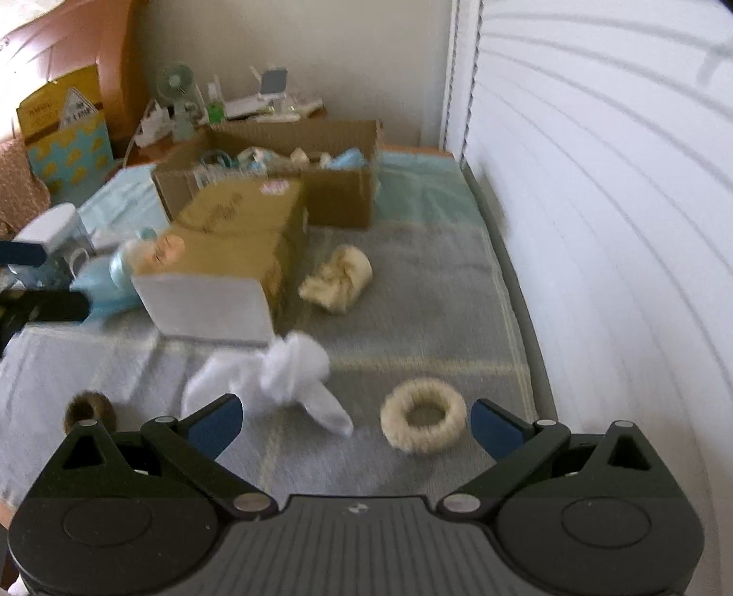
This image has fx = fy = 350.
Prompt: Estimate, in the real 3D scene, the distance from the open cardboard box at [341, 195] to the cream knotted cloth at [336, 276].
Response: 9.3 cm

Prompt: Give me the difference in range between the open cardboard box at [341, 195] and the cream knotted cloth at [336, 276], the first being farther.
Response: 5.7 cm

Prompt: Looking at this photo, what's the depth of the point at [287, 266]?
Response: 25.0 cm

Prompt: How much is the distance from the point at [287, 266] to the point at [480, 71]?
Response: 38.6 cm

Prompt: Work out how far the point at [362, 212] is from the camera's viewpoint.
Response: 31.3 cm

